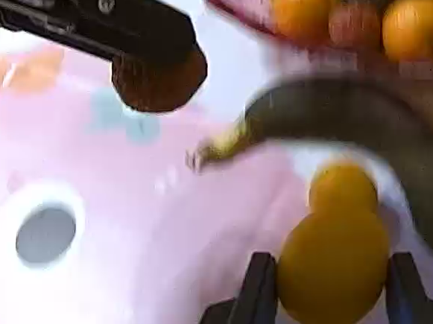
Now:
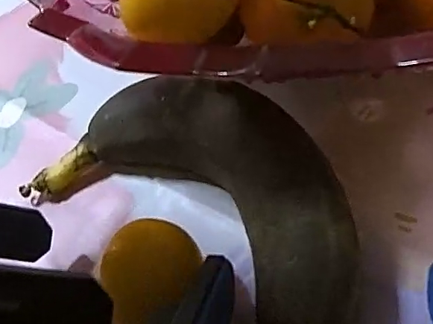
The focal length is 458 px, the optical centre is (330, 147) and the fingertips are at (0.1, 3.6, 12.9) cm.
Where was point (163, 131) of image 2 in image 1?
[320, 112]
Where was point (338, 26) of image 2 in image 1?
out of view
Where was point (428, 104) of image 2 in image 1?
out of view
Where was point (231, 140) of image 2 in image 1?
[378, 117]
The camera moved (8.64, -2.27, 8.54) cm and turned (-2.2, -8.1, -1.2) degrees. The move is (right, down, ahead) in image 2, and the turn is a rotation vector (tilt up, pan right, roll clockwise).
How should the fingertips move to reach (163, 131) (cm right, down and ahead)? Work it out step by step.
Same point in image 1: (320, 112)
Lens distortion: small
Corrected for the turn = (320, 112) rotated by (2.2, 8.1, 1.2) degrees = (386, 94)
Shift in x = 386 − 163 = 223 px
Pixels from centre = 386 − 330 = 56 px
Depth = (focal length × move right − pixels from centre × move ahead) ÷ shift = (458 × 8.64 − 56 × 8.54) ÷ 223 = (3957.12 − 478.24) ÷ 223 = 3478.88 ÷ 223 = 15.6 cm
Right of the camera ≈ -6.0 cm
Down from the camera ≈ -0.6 cm
From the fingertips = (right, down, depth) − fingertips = (-6.0, -0.6, 15.6) − (0.1, 3.6, 12.9) = (-6.1, -4.2, 2.7) cm
Would closing now pinch that exact spot? no
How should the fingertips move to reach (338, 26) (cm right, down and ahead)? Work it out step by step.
Same point in image 1: out of view, so can't triangulate
Estimated depth ≈ 11.7 cm
Right of the camera = (x − centre x) × depth ÷ focal length = (338 − 330) × 11.7 ÷ 458 = 0.2 cm
Down from the camera = (y − centre y) × depth ÷ focal length = (26 − 147) × 11.7 ÷ 458 = -3.1 cm
From the fingertips = (right, down, depth) − fingertips = (0.2, -3.1, 11.7) − (0.1, 3.6, 12.9) = (0.1, -6.7, -1.2) cm
Would closing now pinch that exact spot? no
